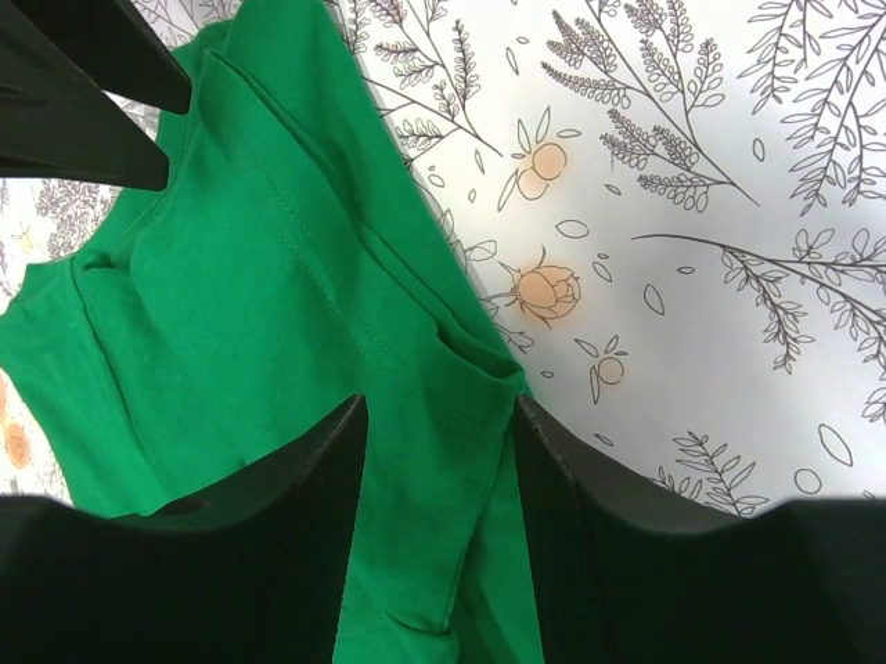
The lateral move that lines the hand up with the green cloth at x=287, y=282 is 4.9 cm to the left.
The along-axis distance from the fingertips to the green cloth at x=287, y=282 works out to 4.4 cm.
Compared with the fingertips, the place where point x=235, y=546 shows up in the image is lower.
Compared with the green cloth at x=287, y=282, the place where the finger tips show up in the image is lower.
